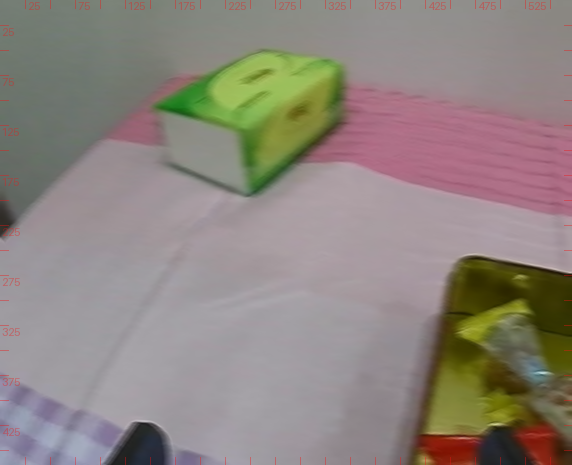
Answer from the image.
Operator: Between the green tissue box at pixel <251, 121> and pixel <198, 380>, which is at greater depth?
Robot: green tissue box at pixel <251, 121>
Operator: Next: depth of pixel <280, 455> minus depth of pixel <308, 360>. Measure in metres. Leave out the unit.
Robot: -0.042
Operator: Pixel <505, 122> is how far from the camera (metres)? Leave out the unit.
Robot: 0.432
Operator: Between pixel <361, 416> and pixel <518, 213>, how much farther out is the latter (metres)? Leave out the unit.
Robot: 0.109
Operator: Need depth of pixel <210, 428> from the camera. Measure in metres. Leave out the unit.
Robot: 0.227
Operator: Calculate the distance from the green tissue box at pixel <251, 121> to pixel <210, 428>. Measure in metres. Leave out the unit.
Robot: 0.210
